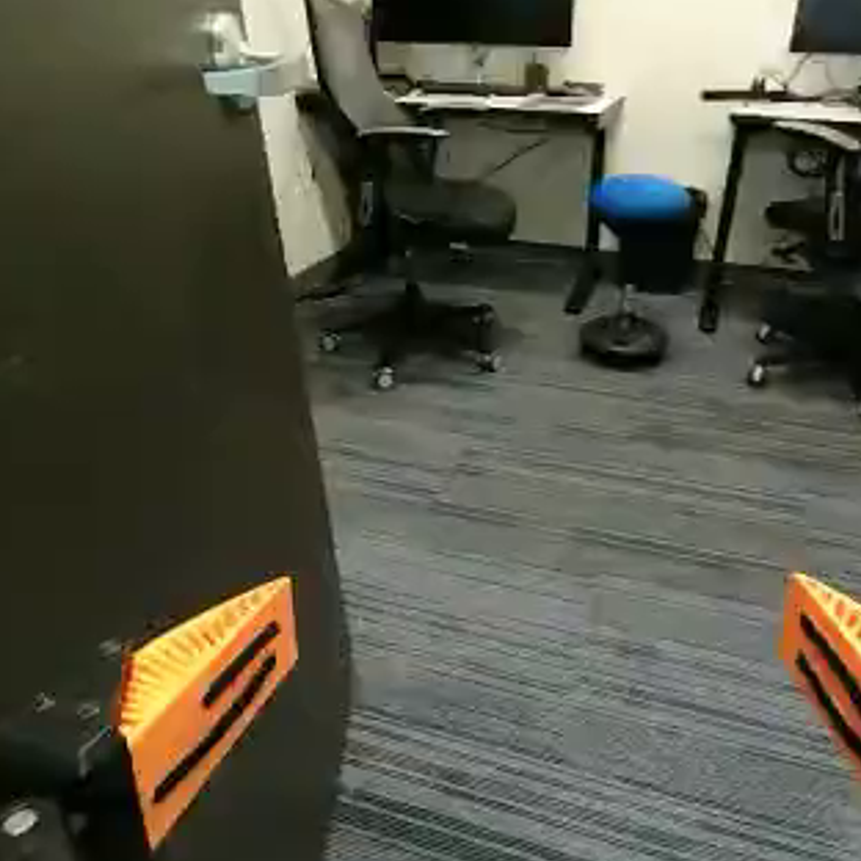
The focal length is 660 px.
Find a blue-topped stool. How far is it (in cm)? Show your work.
Pixel: (647, 211)
Endpoints: (635, 364), (650, 177)
Span in pixels = sqrt((650 - 635)^2 + (364 - 177)^2) = 188 px
Physical span ≈ 60.1 cm
Distance from the camera = focal length * physical span / span in pixels = 660 * 60.1 / 188 = 211.0 cm
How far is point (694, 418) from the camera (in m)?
2.048
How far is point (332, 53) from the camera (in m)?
1.886
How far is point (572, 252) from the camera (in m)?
3.209
